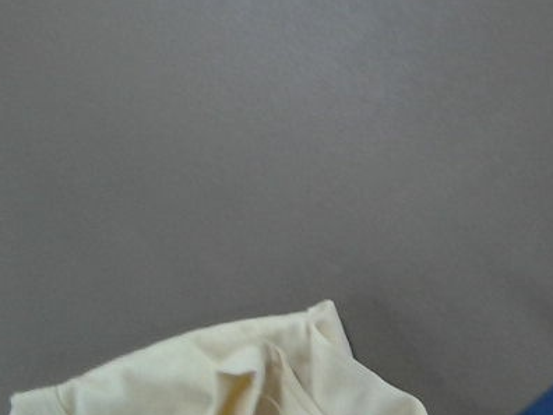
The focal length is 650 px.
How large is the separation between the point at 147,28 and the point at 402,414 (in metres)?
0.203

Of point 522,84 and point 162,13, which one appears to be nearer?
point 522,84

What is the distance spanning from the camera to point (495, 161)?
25.1cm

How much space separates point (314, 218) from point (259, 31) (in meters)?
0.090

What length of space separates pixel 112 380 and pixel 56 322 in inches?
1.55

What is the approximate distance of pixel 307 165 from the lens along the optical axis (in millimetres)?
270

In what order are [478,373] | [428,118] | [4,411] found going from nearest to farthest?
[478,373], [428,118], [4,411]

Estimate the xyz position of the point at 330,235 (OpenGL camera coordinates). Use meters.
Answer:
(0.022, -0.011, -0.262)

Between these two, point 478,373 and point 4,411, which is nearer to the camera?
point 478,373

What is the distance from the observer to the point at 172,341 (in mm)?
268

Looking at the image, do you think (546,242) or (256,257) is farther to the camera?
(256,257)

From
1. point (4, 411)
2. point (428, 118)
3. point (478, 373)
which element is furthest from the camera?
point (4, 411)

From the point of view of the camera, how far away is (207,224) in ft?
0.907

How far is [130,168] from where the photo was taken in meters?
0.292

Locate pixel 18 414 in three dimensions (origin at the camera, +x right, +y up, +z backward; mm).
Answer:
(-109, -88, -280)

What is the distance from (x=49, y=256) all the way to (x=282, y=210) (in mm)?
110

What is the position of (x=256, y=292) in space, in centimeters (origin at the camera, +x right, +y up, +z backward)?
(-0.8, -3.5, -26.5)

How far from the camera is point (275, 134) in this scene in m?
0.276

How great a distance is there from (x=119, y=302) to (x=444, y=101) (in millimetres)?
161

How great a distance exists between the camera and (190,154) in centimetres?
28.5

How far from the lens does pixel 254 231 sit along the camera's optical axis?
270mm

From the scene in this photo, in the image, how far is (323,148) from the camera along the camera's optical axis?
0.270 metres

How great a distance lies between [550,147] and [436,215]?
0.051 metres
